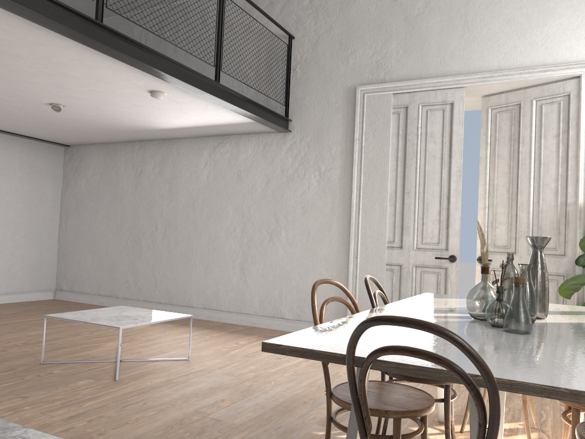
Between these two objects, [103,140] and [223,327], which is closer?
[223,327]

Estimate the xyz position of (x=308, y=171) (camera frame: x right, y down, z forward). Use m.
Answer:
(0.19, -0.64, 6.17)

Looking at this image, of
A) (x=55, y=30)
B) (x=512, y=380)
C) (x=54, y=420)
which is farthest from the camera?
(x=55, y=30)

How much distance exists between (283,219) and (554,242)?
3.00 m

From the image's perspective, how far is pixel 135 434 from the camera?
2751 millimetres

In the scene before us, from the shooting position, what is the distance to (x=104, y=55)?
394 centimetres

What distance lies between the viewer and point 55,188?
808 centimetres

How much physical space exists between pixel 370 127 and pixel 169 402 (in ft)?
12.5

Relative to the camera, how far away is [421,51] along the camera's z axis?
561 centimetres

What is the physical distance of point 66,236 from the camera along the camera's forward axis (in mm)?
8075

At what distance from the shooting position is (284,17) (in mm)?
6439

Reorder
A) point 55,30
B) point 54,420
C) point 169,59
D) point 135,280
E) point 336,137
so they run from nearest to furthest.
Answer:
point 54,420 < point 55,30 < point 169,59 < point 336,137 < point 135,280

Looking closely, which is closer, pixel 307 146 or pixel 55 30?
pixel 55 30

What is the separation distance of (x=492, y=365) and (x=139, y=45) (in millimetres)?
3655

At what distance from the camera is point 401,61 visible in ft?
18.7

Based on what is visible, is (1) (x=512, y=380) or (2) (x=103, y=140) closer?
(1) (x=512, y=380)

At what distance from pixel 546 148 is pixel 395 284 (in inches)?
82.1

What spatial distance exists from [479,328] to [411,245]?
3.63m

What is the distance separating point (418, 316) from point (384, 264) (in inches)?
136

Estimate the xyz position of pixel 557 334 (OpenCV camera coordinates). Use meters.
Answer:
(1.01, 0.42, 1.94)

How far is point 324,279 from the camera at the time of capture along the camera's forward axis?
2360 millimetres

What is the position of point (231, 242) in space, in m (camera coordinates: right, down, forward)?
(-0.80, 0.25, 6.63)

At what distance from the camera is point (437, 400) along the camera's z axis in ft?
8.22
